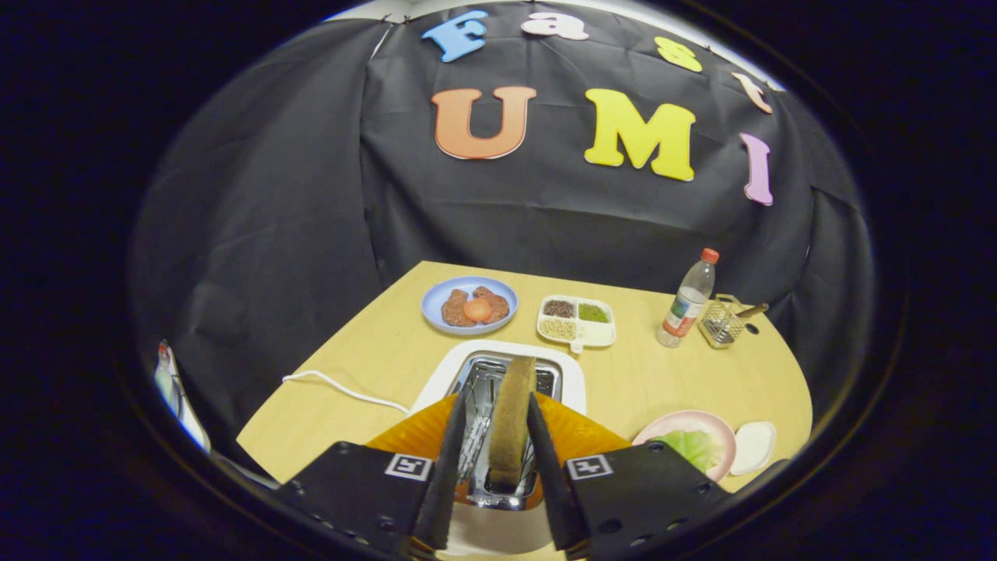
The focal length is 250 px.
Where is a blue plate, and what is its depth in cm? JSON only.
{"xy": [465, 283], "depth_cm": 59.0}
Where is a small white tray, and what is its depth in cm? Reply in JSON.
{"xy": [593, 332], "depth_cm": 44.9}
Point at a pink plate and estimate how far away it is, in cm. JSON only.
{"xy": [690, 419], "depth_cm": 23.6}
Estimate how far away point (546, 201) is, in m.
0.695
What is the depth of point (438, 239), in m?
0.812
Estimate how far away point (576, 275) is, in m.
0.782
